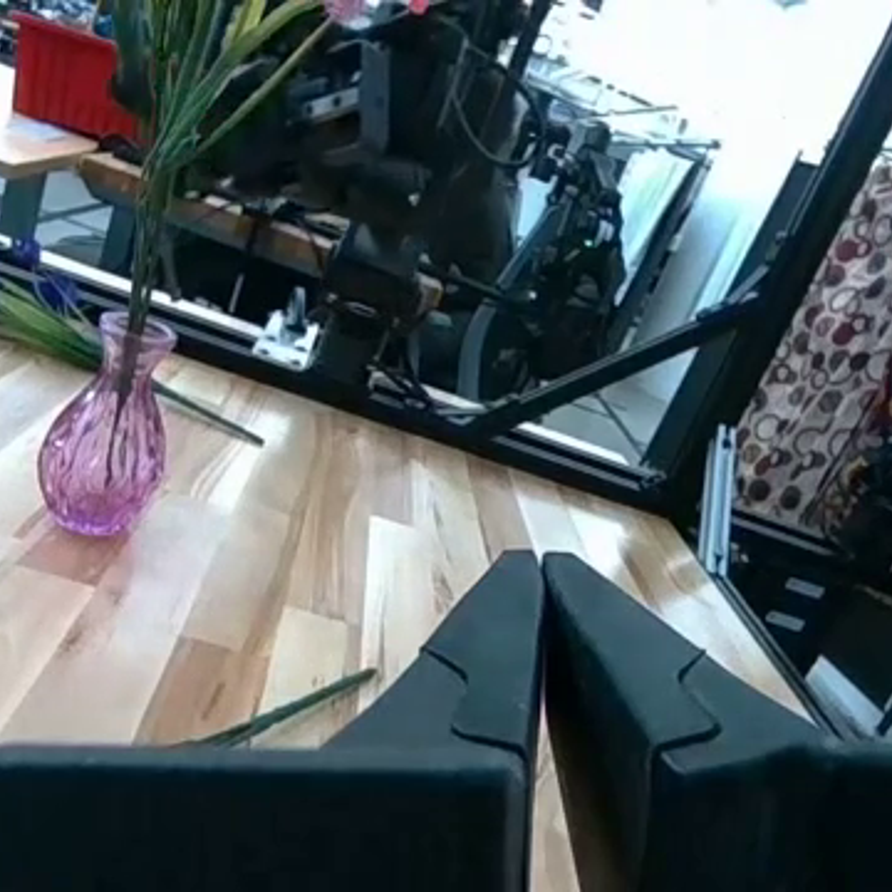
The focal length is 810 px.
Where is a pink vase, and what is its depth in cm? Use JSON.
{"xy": [102, 454], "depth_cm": 40.4}
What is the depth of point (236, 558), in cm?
46.1
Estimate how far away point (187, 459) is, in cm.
54.8
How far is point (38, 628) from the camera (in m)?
0.349
